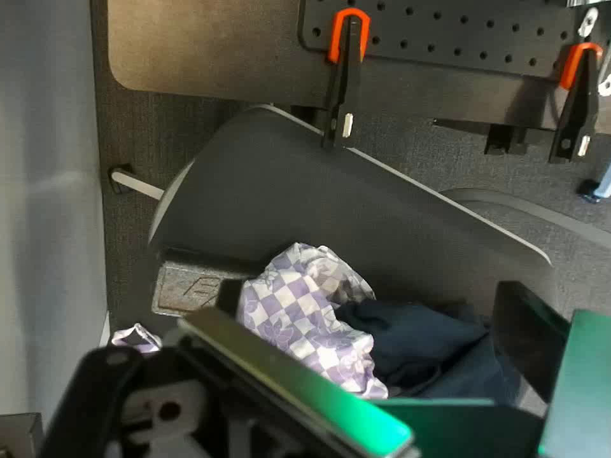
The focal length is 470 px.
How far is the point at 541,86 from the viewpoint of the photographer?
448 millimetres

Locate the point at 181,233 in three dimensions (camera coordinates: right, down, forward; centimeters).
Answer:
(-10.6, 0.4, 39.4)

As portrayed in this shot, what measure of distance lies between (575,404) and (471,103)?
0.392 metres

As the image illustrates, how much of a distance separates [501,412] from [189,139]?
110.4 cm

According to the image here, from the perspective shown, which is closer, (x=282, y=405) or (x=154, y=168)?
(x=282, y=405)

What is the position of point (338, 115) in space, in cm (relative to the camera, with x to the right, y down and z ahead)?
(2.6, -9.0, 37.1)

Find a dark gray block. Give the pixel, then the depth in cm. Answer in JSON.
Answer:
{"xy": [188, 287], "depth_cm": 39.1}

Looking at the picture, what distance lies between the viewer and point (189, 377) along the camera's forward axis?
10.5cm

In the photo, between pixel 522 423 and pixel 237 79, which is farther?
pixel 237 79

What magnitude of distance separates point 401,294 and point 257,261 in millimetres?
147

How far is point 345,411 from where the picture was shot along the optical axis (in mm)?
81

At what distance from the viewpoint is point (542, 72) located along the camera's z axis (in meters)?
0.435

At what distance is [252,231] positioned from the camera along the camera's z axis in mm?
407

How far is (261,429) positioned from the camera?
0.296ft

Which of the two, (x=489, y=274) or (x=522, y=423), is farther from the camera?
(x=489, y=274)

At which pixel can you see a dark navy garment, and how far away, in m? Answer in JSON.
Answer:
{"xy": [420, 338], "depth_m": 0.412}

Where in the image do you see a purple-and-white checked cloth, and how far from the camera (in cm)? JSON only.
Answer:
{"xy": [302, 312], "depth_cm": 39.2}

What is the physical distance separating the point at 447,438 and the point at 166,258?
0.331 meters

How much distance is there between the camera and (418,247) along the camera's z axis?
44.8 cm

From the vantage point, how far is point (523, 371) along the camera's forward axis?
0.482 feet

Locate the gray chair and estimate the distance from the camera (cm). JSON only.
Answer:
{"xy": [318, 191], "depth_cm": 40.8}
